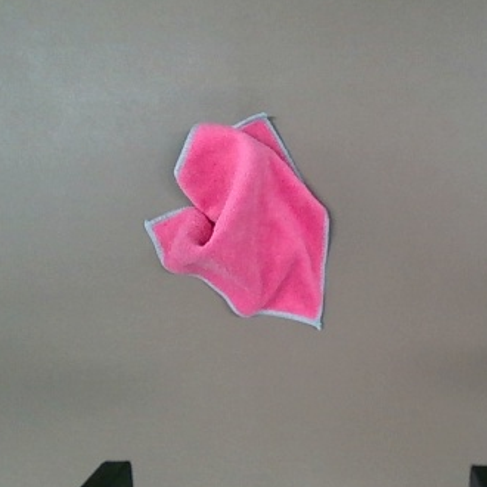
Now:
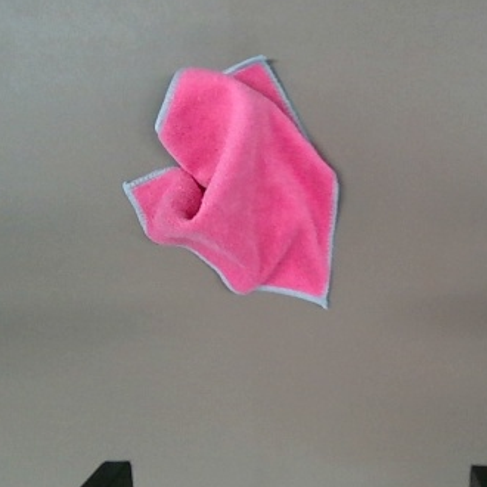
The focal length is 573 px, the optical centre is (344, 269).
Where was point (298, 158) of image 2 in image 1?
[294, 197]
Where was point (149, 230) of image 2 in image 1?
[166, 261]
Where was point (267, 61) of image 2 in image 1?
[268, 117]
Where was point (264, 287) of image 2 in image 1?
[265, 310]
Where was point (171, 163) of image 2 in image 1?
[186, 203]
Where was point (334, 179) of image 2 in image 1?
[325, 214]
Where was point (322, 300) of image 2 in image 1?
[316, 322]
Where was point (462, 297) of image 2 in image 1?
[440, 317]
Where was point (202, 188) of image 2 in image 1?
[213, 222]
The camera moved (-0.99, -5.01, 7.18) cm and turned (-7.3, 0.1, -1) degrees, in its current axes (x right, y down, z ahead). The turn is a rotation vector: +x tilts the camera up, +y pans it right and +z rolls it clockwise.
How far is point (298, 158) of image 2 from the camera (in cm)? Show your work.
Match in image 1: (294, 197)
Lens distortion: small
Corrected for the turn = (294, 197) rotated by (7.3, -0.1, 1) degrees = (294, 120)
Shift in y = 120 - 158 = -38 px
Pixels from centre = 120 - 269 = -149 px
Depth = (focal length × move down - pixels from centre × move ahead) / shift = (573 × (-5.01) - (-149) × 7.18) / (-38) = (-2870.73 - (-1069.82)) / (-38) = -1800.91 / (-38) = 47.4 cm
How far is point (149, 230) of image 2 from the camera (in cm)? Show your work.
Match in image 1: (166, 261)
Lens distortion: small
Corrected for the turn = (166, 261) rotated by (7.3, -0.1, 1) degrees = (164, 184)
Shift in y = 184 - 230 = -46 px
Pixels from centre = 184 - 269 = -85 px
Depth = (focal length × move down - pixels from centre × move ahead) / shift = (573 × (-5.01) - (-85) × 7.18) / (-46) = (-2870.73 - (-610.3)) / (-46) = -2260.43 / (-46) = 49.1 cm
